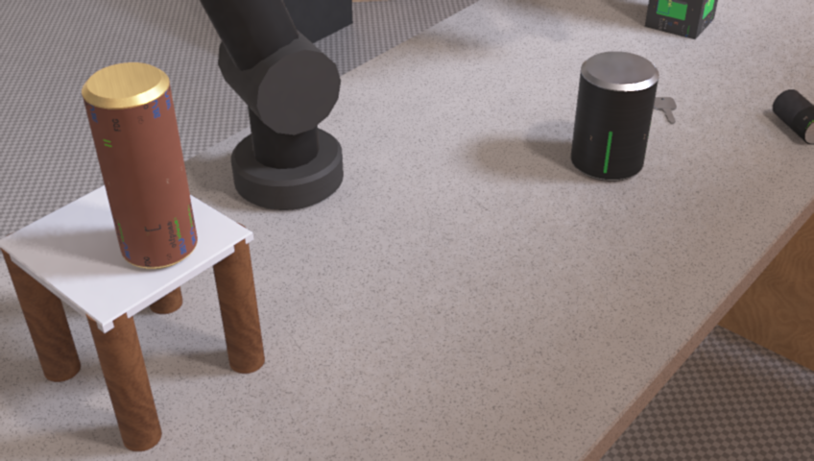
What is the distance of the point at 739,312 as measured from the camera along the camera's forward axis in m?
1.82

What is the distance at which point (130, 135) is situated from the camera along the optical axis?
589 millimetres

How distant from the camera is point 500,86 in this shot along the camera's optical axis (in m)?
1.11

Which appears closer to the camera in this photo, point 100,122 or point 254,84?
point 100,122

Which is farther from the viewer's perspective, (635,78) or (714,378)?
(714,378)

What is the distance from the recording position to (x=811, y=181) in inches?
37.82

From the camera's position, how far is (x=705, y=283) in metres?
0.84

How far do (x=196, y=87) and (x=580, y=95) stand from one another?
1847mm

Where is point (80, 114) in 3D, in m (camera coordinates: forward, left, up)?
(2.501, 0.849, 0.300)

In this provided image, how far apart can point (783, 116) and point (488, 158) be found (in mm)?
324

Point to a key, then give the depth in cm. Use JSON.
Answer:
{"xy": [666, 107], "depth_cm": 106.8}

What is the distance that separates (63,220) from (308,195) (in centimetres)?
26.9

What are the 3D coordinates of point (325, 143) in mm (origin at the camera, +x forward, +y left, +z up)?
(957, 81, 86)

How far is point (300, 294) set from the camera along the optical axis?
0.83 meters

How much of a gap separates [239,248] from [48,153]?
184.8 centimetres

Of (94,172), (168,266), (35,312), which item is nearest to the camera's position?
(168,266)

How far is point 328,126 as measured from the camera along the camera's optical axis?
1.05 metres

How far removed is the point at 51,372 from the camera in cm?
74.8
